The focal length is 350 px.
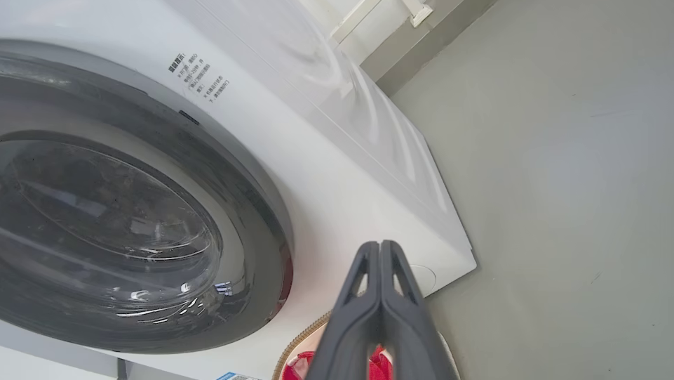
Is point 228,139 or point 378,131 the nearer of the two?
point 228,139

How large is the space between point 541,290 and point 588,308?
0.06 meters

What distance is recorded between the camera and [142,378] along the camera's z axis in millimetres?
1370

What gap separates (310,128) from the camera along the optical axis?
0.35 m

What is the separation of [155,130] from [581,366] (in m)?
0.48

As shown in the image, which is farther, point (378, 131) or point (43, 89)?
point (378, 131)

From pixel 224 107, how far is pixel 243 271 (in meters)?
0.20

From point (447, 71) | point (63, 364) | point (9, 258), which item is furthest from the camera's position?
point (63, 364)

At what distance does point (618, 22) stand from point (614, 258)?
0.46 meters

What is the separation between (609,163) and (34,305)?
817mm

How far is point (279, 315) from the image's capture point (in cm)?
54.2

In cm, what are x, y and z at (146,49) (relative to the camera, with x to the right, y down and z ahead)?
(-15.6, -11.6, 29.5)

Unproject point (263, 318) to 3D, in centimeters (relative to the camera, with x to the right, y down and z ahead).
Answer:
(-10.3, 18.2, 49.1)

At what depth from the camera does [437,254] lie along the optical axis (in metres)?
0.46

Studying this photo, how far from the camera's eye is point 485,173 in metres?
0.60

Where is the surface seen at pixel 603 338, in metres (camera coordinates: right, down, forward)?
(0.283, 0.158, 0.332)

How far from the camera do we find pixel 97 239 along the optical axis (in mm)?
486

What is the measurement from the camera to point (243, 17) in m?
0.38

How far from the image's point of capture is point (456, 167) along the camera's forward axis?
2.207ft

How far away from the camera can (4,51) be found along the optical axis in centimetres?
27.9

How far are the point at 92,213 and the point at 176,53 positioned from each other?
0.27m

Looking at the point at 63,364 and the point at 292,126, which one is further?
the point at 63,364

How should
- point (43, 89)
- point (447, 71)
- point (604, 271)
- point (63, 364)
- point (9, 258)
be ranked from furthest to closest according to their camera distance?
point (63, 364) > point (447, 71) > point (9, 258) > point (604, 271) > point (43, 89)
